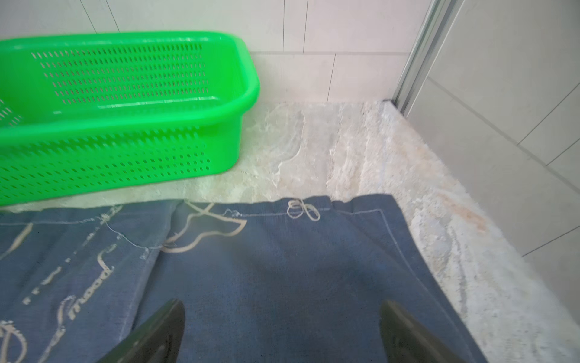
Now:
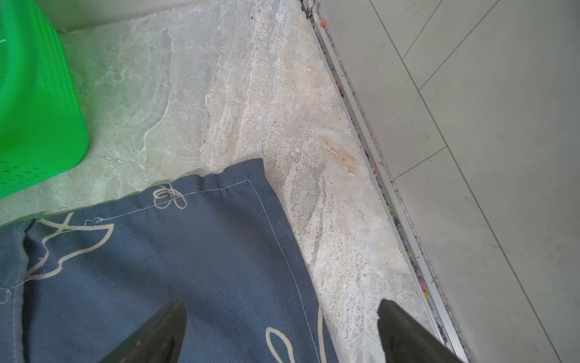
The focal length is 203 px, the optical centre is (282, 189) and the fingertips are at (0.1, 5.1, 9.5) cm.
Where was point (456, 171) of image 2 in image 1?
out of view
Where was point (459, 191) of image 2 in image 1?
out of view
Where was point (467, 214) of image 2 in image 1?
out of view
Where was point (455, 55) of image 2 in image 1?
out of view
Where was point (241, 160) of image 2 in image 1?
[369, 194]
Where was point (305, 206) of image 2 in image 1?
[439, 250]
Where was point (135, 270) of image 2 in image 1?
[262, 266]
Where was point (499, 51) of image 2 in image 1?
out of view
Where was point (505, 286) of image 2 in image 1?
out of view
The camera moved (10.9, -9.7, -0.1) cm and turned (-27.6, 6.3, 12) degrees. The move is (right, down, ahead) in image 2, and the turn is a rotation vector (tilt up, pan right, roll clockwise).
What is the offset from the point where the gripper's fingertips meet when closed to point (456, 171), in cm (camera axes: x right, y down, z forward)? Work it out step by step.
In image 1: out of view, so can't triangulate
Estimated depth ~ 19.0 cm
Right of the camera ~ 16.3 cm
Down from the camera ~ -1.5 cm
From the fingertips = (right, down, depth) - fingertips = (16.3, -1.5, 19.0) - (0.1, 5.1, 9.5) = (16.2, -6.6, 9.5) cm
Would the fingertips close on that exact spot? no
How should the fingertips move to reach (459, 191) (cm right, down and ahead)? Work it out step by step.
In image 1: out of view, so can't triangulate
Estimated depth ~ 19.2 cm
Right of the camera = (x - centre x) * depth / focal length = (459 - 282) * 19.2 / 203 = 16.7 cm
Down from the camera = (y - centre y) * depth / focal length = (191 - 189) * 19.2 / 203 = 0.2 cm
From the fingertips = (right, down, depth) - fingertips = (16.7, 0.2, 19.2) - (0.1, 5.1, 9.5) = (16.6, -4.9, 9.7) cm
Would the fingertips close on that exact spot? no
